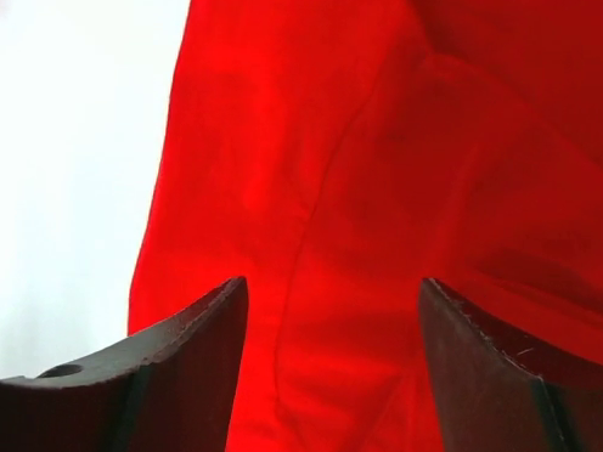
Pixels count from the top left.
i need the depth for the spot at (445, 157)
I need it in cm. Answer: 15.9 centimetres
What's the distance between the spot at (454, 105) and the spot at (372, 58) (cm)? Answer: 3.3 centimetres
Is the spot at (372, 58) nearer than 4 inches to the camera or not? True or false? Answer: False
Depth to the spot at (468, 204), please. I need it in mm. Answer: 158 millimetres
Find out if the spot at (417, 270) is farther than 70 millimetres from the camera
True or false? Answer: True
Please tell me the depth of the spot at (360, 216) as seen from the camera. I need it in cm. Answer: 18.0 centimetres
